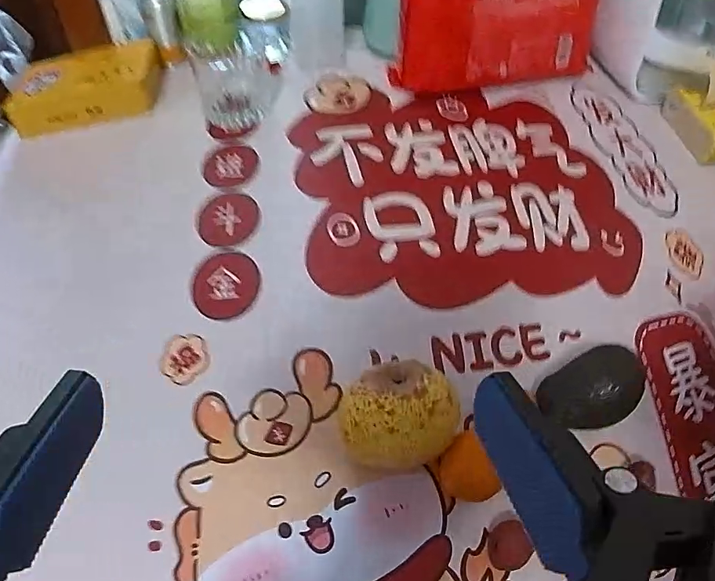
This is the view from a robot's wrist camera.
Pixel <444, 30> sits forty-three centimetres from the camera.
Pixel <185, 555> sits twenty-five centimetres from the camera.
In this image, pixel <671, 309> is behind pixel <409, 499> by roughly eight centimetres.
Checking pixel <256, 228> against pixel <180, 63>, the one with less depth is pixel <256, 228>.
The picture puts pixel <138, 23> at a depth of forty-eight centimetres.
